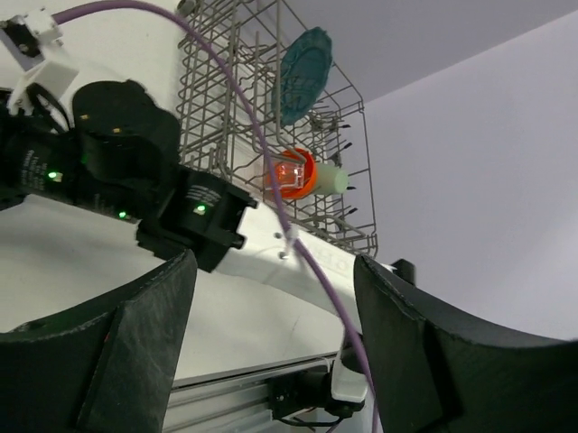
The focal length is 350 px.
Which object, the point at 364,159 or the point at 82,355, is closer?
the point at 82,355

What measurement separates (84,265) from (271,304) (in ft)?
1.19

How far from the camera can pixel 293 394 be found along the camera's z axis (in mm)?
662

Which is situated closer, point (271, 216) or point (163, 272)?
point (163, 272)

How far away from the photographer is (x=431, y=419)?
73 mm

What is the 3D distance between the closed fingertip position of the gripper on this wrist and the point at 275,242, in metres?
0.17

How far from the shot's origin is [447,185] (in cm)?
88.6

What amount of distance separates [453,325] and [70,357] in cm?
7.7

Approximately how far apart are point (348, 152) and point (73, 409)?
41.96 inches

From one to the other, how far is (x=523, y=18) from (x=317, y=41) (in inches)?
19.62

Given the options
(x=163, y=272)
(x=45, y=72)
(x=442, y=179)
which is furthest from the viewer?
(x=442, y=179)

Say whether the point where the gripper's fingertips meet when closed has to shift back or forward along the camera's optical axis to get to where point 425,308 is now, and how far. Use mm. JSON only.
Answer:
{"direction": "back", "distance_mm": 61}

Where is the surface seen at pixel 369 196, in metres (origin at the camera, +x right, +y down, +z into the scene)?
(0.235, -0.064, 1.009)

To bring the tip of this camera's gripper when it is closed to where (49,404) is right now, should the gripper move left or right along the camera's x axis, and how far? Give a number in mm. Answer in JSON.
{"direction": "left", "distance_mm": 37}

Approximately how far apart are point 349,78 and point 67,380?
1001mm

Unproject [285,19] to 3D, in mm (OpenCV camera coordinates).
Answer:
(-4, -428, 753)

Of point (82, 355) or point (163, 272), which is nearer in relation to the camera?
point (82, 355)

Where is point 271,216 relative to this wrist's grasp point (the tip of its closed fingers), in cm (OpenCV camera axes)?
(-0.9, -1.9, 18.3)

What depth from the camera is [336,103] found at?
3.268 feet

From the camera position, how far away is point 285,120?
0.74m

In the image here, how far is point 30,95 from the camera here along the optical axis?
0.913ft

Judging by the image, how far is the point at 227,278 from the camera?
0.62 metres

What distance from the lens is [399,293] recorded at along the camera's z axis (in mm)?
99

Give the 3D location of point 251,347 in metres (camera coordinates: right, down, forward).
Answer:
(-0.064, 0.229, 0.626)

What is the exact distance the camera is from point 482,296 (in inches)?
31.26

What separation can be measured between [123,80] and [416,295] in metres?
0.57

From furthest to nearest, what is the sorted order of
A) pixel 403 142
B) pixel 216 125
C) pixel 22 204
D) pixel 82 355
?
pixel 403 142 → pixel 216 125 → pixel 22 204 → pixel 82 355
